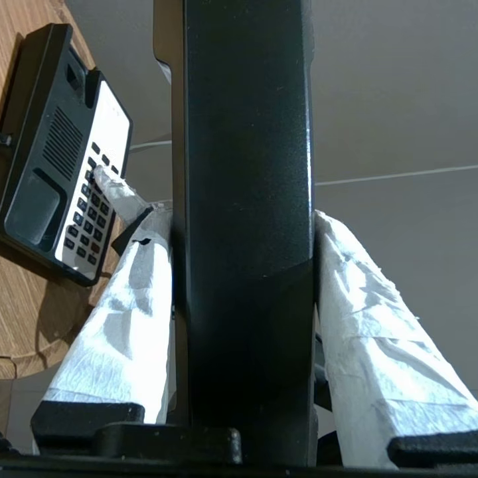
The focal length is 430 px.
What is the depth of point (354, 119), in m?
0.868
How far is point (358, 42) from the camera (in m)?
0.687
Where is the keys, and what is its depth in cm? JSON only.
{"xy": [90, 212], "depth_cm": 43.4}
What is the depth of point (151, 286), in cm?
8.2
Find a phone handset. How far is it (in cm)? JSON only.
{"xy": [244, 133], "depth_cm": 9.6}
